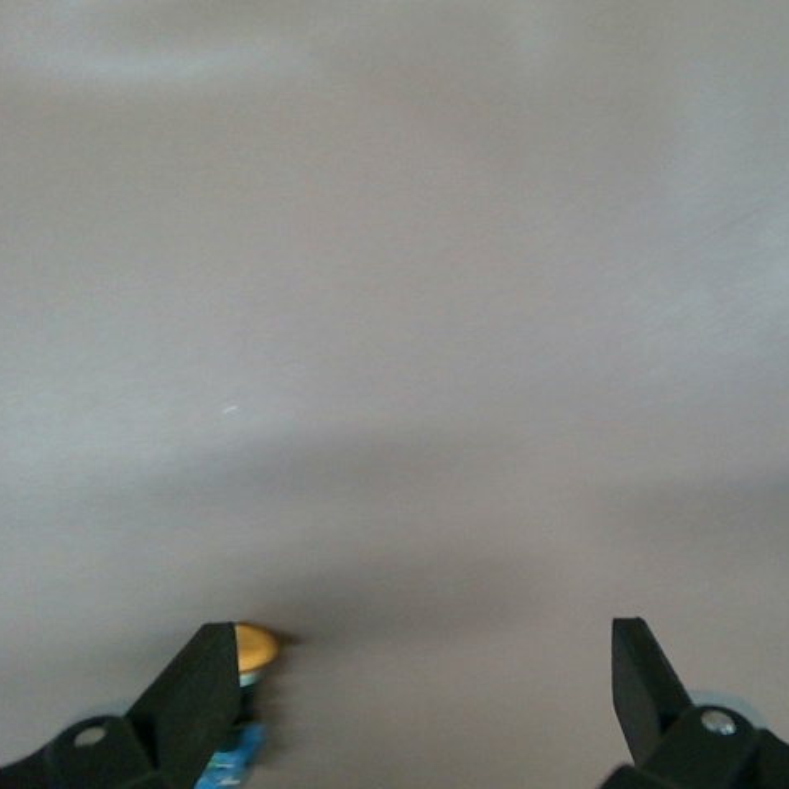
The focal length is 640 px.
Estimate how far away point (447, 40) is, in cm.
32.9
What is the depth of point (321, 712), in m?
0.35
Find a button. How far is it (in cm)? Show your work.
Pixel: (257, 650)
Edges: (257, 625), (257, 673)
Apparent span = 673 - 625 = 48 px
Actual span ~ 2.4 cm
Depth = focal length * actual span / apparent span = 640 * 2.4 / 48 = 32.0 cm
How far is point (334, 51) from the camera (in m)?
0.33
